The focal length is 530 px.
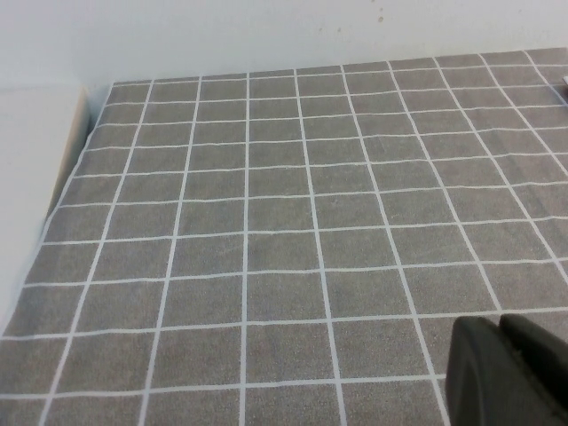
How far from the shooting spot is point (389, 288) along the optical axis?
0.339 metres

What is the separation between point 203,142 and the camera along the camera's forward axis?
0.486 m

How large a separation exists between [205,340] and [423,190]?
210 millimetres

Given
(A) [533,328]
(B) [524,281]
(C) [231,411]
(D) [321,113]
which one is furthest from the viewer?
(D) [321,113]

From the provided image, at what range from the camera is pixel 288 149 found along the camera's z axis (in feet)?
1.548

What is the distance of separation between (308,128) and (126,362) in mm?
281

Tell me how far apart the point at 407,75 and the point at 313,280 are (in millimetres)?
324

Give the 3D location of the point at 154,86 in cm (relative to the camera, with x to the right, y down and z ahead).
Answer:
(-13.5, -14.4, 57.9)

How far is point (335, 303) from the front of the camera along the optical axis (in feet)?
1.086

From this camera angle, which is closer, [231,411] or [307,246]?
[231,411]

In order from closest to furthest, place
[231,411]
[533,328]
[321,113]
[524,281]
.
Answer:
[533,328]
[231,411]
[524,281]
[321,113]

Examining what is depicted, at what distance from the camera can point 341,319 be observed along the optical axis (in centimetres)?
32.2

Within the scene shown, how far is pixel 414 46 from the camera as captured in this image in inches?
23.90

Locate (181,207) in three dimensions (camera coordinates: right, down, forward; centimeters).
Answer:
(-7.6, -1.0, 41.2)

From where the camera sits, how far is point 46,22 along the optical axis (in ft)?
1.776

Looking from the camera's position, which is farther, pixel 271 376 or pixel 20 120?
pixel 20 120

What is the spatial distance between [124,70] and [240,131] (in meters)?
0.175

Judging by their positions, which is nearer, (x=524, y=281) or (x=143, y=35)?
(x=524, y=281)

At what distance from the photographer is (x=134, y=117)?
526 mm

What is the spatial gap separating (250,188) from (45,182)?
0.556ft

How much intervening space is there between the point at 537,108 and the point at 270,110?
255mm

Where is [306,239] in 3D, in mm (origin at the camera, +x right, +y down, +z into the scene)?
(18, 13, 379)

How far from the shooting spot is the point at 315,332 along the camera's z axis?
1.032ft
